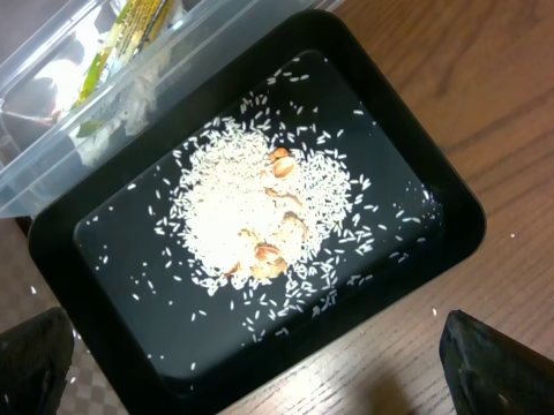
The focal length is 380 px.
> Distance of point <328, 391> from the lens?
279 mm.
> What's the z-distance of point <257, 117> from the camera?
280 mm.
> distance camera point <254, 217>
279 mm.
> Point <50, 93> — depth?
297 mm.
